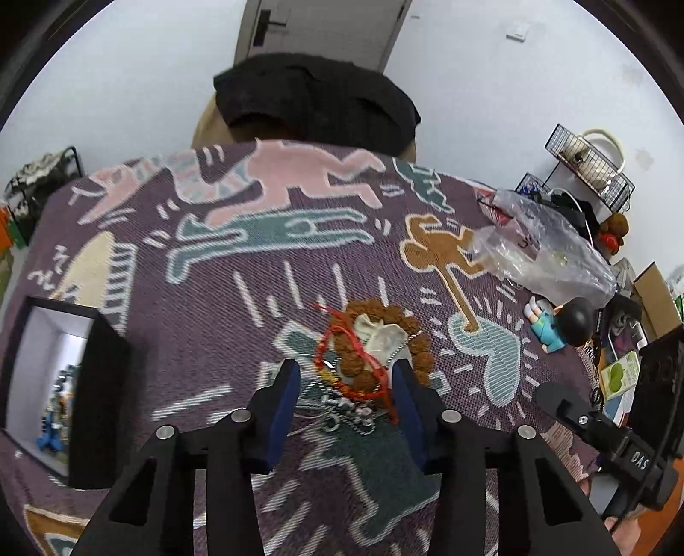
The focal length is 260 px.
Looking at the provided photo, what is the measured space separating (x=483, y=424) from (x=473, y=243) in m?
0.227

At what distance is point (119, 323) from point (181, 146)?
153.6 cm

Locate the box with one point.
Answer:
[56, 377]

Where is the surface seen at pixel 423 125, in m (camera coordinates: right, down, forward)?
(0.392, -0.854, 1.060)

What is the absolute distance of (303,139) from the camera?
49.6 centimetres

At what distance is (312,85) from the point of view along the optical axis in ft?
1.403

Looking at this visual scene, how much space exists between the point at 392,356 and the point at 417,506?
125 mm

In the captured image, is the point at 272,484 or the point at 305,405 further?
the point at 305,405

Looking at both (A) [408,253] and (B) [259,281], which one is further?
(A) [408,253]

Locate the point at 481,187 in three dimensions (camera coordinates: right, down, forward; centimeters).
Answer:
(33.0, -26.6, 53.3)

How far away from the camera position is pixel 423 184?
41.7cm

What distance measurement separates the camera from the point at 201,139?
0.413 metres

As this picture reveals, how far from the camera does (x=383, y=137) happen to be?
0.489 m

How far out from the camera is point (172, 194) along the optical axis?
26.5 centimetres

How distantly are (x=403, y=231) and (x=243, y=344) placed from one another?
0.240 m

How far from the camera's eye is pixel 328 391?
0.602 feet

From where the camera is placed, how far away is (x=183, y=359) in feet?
0.553

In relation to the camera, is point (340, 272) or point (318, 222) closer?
point (340, 272)
